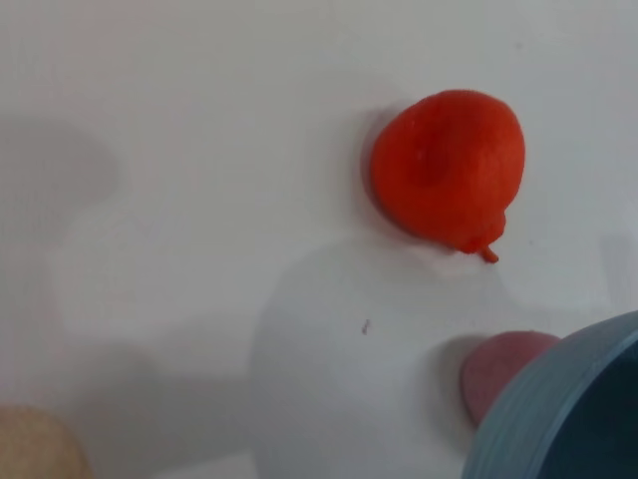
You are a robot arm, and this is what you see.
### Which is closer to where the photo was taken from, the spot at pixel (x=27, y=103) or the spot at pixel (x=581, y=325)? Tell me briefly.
Going with the spot at pixel (x=27, y=103).

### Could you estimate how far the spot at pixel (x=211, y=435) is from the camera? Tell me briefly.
Roughly 25 centimeters.

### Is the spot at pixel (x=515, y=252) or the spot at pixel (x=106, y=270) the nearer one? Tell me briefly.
The spot at pixel (x=106, y=270) is nearer the lens.

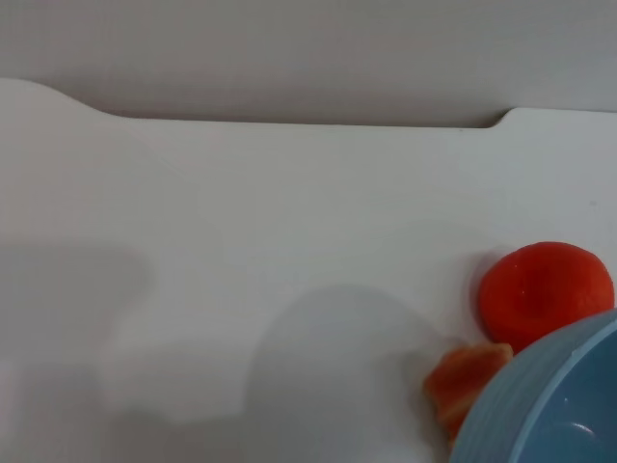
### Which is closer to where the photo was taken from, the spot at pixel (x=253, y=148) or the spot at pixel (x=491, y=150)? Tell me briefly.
Going with the spot at pixel (x=253, y=148).

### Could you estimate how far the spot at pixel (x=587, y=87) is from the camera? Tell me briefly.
Roughly 52 centimeters.

